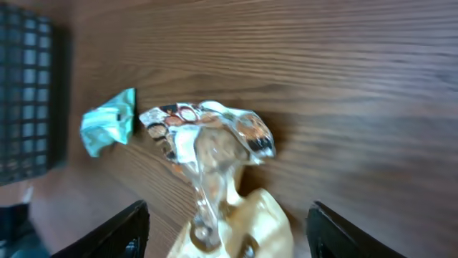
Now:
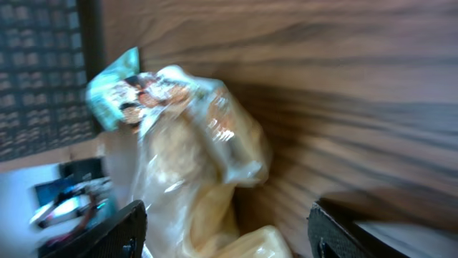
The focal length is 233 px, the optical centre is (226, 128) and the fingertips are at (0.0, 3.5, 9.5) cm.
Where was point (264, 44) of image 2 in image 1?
[253, 91]
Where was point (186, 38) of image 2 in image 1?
[194, 84]
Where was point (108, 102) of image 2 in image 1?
[101, 130]
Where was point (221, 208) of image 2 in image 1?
[237, 179]
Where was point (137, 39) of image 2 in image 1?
[133, 81]
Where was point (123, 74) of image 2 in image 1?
[124, 107]
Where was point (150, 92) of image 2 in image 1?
[179, 116]
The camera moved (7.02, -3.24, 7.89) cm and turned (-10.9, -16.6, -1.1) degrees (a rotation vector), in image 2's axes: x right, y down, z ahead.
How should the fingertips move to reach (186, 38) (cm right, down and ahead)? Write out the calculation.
Same point in image 1: (194, 84)
Lens distortion: small
Without the rotation = (194, 84) rotated by (10.9, 16.6, 1.1) degrees = (264, 35)
Disparity in x = 264 - 186 = 78 px
Pixels from centre = 264 - 226 = 38 px
Depth = (focal length * move right - pixels from centre * move ahead) / disparity = (233 * 7.02 - 38 * 7.89) / 78 = (1635.66 - 299.82) / 78 = 1335.84 / 78 = 17.1 cm
Right of the camera = (x - centre x) * depth / focal length = (186 - 226) * 17.1 / 233 = -2.9 cm
Down from the camera = (y - centre y) * depth / focal length = (38 - 128) * 17.1 / 233 = -6.6 cm
From the fingertips = (right, down, depth) - fingertips = (-2.9, -6.6, 17.1) - (0.0, 3.5, 9.5) = (-2.9, -10.1, 7.6) cm
If I closed now, would that point be between the fingertips? no
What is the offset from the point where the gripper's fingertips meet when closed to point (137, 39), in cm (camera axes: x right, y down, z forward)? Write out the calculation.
Same point in image 1: (133, 81)
Lens distortion: small
Without the rotation = (133, 81) rotated by (10.9, 16.6, 1.1) degrees = (203, 36)
Disparity in x = 203 - 137 = 66 px
Pixels from centre = 203 - 226 = -23 px
Depth = (focal length * move right - pixels from centre * move ahead) / disparity = (233 * 7.02 - (-23) * 7.89) / 66 = (1635.66 - (-181.47)) / 66 = 1817.13 / 66 = 27.5 cm
Right of the camera = (x - centre x) * depth / focal length = (137 - 226) * 27.5 / 233 = -10.5 cm
Down from the camera = (y - centre y) * depth / focal length = (39 - 128) * 27.5 / 233 = -10.5 cm
From the fingertips = (right, down, depth) - fingertips = (-10.5, -10.5, 27.5) - (0.0, 3.5, 9.5) = (-10.5, -14.0, 18.0) cm
If I closed now, would that point be between the fingertips? no
